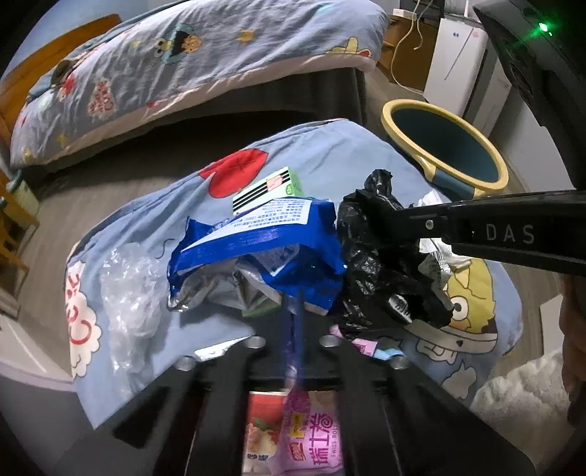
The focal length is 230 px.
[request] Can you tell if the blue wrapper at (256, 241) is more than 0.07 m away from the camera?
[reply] Yes
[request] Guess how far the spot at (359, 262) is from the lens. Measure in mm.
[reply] 139 mm
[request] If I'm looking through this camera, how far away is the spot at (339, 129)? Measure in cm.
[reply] 31.0 cm
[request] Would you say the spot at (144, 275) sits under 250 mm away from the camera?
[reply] Yes
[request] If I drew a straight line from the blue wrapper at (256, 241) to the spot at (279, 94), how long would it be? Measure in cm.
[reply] 48.3 cm
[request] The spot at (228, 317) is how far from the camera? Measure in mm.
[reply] 184 mm
